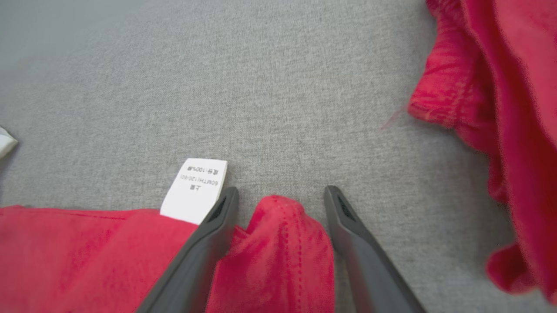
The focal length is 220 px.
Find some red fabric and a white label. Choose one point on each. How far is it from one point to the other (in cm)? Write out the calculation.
Red fabric: at (85, 259), depth ≈ 10.1 cm
White label: at (194, 191), depth ≈ 10.1 cm
Gap in the image plane ≈ 6.4 cm
Depth gap = 10.1 − 10.1 = 0.0 cm
Total distance = √(gap in the image plane² + depth gap²) = √(6.4² + 0.0²) = 6.4 cm
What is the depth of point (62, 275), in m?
0.100
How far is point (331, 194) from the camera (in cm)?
8.9
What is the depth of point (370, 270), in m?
0.063
